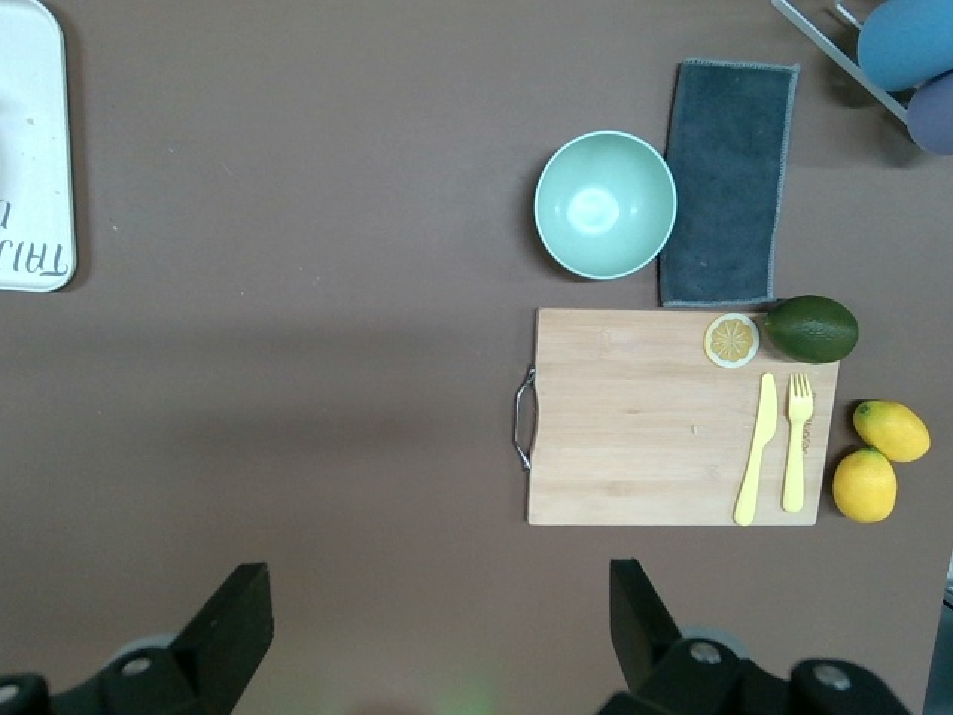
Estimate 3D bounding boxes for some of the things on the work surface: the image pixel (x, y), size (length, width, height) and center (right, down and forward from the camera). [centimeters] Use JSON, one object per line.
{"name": "mint green bowl", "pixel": [605, 206], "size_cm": [13.2, 12.7, 4.4], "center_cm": [12.1, -14.5, 55.8]}

